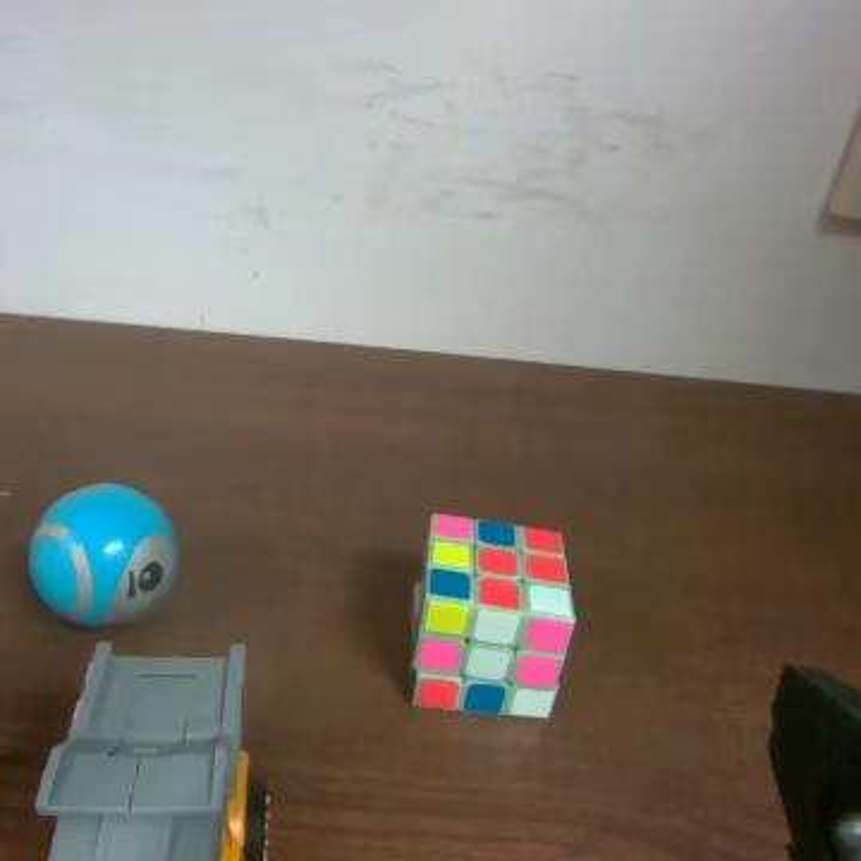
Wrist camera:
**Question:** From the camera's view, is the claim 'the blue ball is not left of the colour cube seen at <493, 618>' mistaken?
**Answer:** Yes

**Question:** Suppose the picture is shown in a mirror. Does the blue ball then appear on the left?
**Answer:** No

